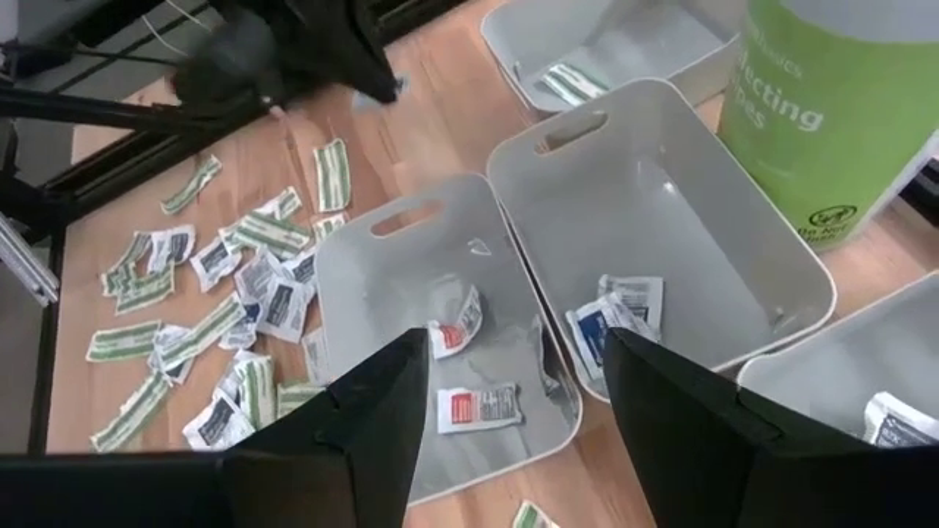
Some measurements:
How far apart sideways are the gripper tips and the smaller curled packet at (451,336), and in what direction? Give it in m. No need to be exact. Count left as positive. 0.03
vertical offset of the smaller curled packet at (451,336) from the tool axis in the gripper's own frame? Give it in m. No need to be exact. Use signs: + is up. -0.12
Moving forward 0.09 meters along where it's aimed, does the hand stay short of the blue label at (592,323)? Yes
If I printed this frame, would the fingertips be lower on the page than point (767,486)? No
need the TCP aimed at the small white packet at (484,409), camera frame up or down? down
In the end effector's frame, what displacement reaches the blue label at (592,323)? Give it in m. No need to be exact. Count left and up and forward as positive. [-0.07, -0.10, 0.20]
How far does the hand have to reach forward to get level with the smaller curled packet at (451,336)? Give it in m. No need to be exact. 0.23
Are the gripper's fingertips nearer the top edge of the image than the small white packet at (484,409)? Yes
